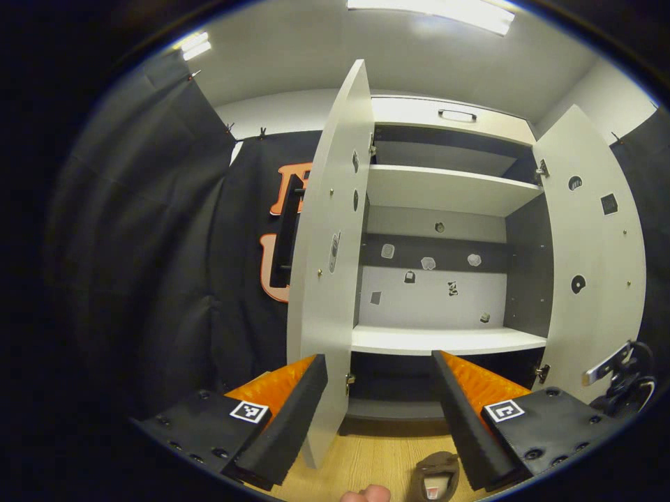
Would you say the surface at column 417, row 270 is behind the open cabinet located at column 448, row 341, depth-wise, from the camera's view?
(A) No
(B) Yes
B
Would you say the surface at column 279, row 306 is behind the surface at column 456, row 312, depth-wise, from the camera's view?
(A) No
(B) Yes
B
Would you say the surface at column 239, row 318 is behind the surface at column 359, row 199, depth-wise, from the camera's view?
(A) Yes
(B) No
A
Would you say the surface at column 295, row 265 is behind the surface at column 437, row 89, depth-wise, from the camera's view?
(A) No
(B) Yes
A
